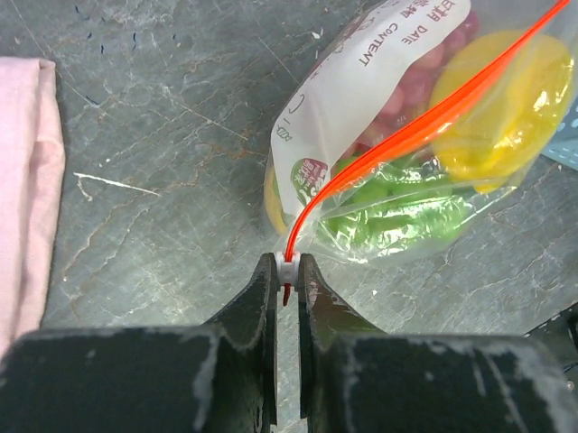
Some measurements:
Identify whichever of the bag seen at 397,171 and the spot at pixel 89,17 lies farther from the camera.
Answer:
spot at pixel 89,17
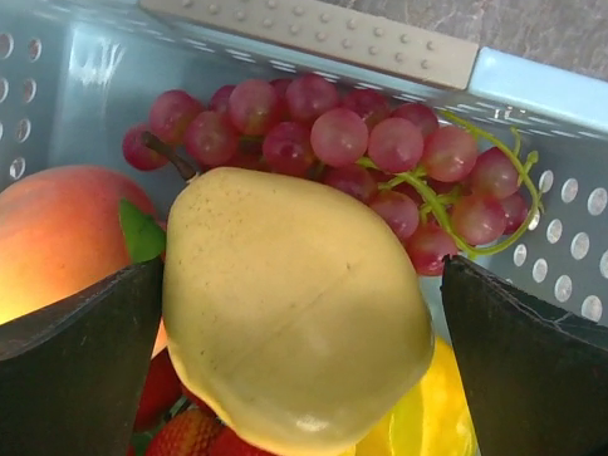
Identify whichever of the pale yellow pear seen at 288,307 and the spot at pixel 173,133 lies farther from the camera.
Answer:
spot at pixel 173,133
